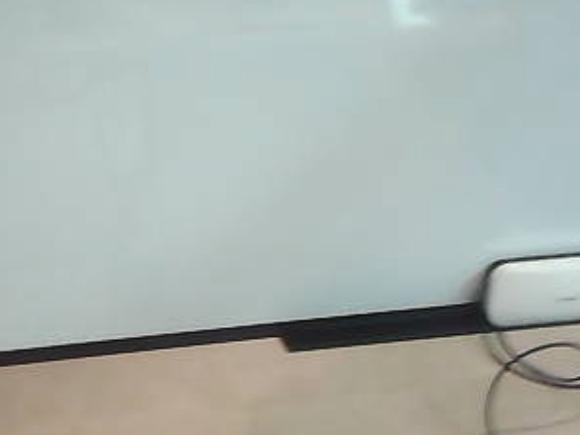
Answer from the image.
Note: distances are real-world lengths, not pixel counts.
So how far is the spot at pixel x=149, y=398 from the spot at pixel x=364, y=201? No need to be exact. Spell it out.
one thousand fifty-four millimetres

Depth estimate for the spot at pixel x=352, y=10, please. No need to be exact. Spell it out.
six hundred sixty-five millimetres

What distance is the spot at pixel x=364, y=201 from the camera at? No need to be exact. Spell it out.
seven hundred fifty-nine millimetres

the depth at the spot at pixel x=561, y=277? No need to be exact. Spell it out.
eight hundred nineteen millimetres

